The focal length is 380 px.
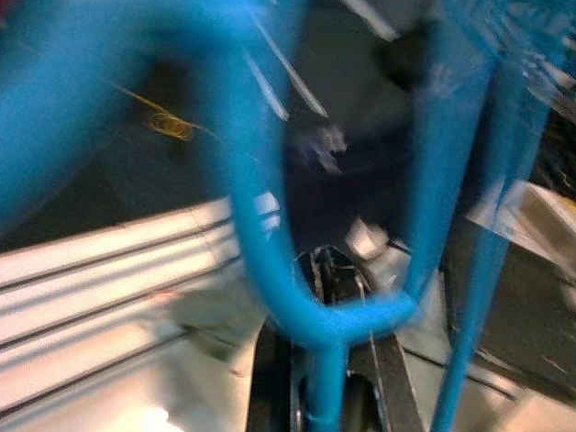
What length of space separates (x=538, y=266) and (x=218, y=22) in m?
1.038

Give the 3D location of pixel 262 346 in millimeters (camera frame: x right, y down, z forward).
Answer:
(-5, 26, 75)

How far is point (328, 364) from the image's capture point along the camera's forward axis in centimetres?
6.0

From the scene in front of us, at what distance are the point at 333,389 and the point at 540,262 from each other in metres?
1.045

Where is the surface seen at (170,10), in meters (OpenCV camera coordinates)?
(-0.030, -0.052, 0.094)

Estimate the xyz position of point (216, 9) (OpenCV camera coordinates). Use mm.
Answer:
(-16, -45, 81)

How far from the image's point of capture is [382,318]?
0.068 metres

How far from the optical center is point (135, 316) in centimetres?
76.9

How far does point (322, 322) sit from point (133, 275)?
0.879m

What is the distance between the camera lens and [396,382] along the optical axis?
0.065m

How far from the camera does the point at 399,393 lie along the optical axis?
0.065m

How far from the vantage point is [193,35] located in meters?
0.081

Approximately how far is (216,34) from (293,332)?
0.201 ft

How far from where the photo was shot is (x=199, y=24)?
80 millimetres

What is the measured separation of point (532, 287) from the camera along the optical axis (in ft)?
2.758

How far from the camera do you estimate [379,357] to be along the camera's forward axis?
0.067 m
